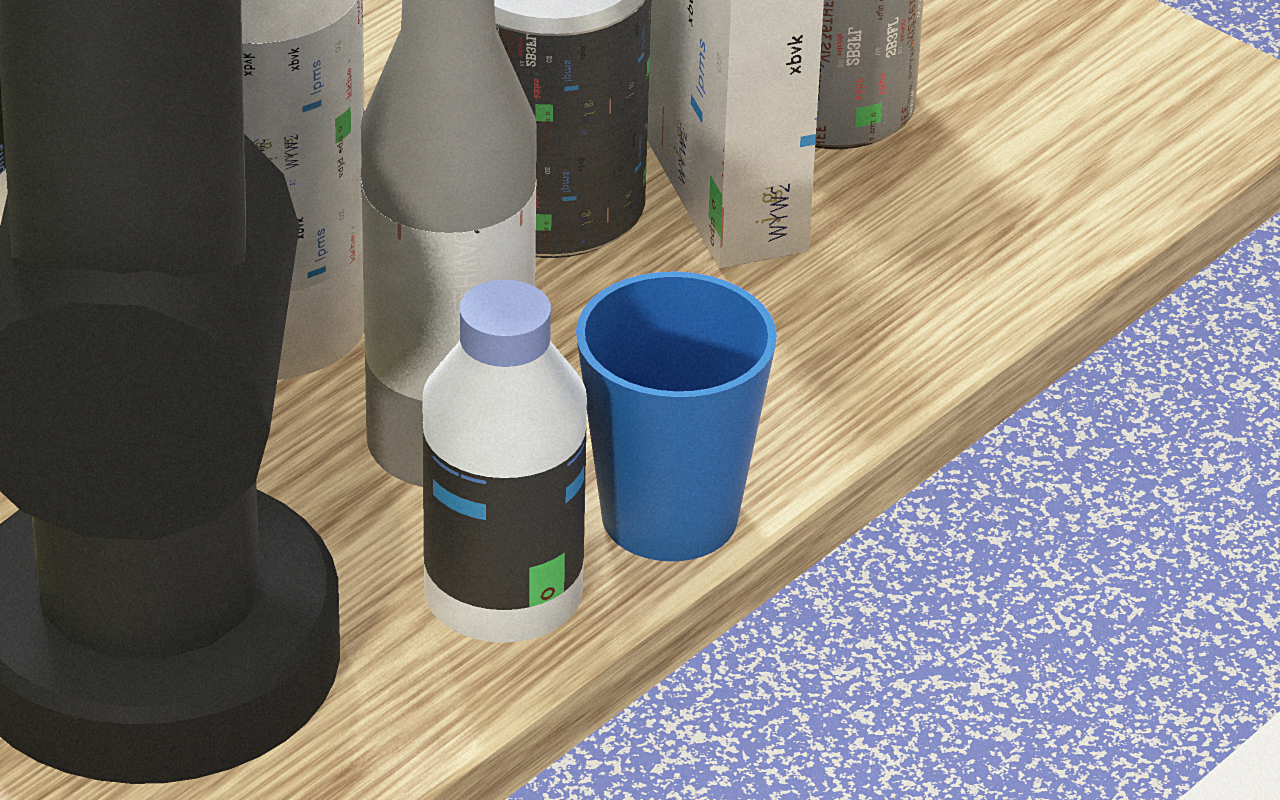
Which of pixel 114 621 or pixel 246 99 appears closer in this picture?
pixel 114 621

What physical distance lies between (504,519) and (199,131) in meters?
0.21

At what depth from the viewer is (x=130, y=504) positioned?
4.763 ft

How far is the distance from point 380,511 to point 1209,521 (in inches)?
58.87

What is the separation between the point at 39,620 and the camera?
5.015ft

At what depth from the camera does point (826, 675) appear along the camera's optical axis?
9.593 ft

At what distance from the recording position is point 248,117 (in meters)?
1.61

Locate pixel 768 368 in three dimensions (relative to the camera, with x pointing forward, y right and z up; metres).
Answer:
(1.571, 0.044, 0.011)

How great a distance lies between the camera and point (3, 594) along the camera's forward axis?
1.54 metres

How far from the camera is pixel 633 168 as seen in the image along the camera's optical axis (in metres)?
1.73

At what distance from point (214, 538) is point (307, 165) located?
18.5 centimetres

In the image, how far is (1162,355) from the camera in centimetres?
318.2

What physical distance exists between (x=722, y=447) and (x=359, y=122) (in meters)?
0.18

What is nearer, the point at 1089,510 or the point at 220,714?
the point at 220,714

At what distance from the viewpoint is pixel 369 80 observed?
1.83 metres

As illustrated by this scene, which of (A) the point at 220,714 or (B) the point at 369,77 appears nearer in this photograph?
(A) the point at 220,714

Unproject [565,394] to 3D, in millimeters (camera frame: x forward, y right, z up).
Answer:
(1531, -25, 2)
